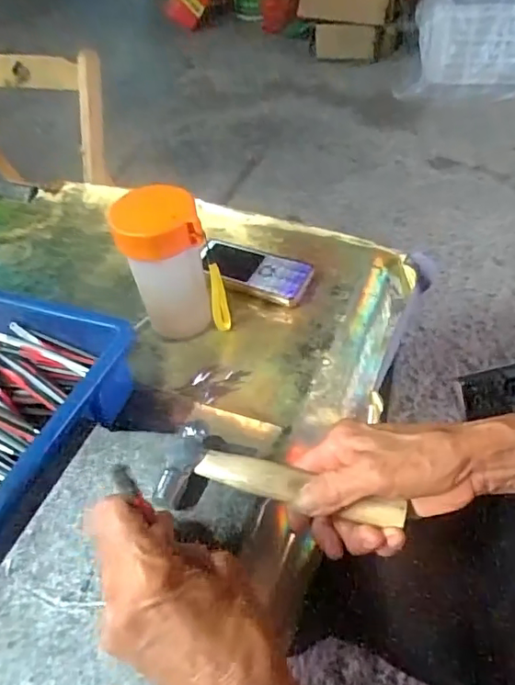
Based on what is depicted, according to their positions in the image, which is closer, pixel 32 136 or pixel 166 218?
pixel 166 218

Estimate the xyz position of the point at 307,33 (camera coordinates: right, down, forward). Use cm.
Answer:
(19.0, -117.3, 208.5)

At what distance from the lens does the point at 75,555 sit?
1.090ft

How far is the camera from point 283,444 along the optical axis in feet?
1.430

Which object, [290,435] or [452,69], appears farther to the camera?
[452,69]

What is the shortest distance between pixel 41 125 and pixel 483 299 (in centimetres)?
105.1

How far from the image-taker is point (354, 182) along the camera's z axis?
65.99 inches

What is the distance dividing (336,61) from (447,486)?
213.5 cm

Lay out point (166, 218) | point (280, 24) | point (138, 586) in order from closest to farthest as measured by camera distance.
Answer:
point (138, 586)
point (166, 218)
point (280, 24)

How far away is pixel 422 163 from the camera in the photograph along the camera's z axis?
1640 mm

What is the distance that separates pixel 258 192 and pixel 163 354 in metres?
1.213

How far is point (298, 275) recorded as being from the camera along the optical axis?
21.48 inches

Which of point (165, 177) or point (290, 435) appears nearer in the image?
point (290, 435)

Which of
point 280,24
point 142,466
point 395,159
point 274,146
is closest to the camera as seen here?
point 142,466

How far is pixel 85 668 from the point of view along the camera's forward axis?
289mm

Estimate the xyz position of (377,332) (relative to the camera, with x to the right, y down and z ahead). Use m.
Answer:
(0.115, -0.009, 0.528)

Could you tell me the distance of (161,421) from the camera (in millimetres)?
466

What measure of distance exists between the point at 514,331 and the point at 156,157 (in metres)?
1.186

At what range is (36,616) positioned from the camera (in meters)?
0.309

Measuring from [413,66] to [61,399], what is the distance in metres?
2.056

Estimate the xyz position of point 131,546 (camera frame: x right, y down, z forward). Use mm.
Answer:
(-54, 88, 236)

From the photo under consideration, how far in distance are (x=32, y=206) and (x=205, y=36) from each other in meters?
2.257

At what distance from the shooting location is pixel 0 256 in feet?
2.086
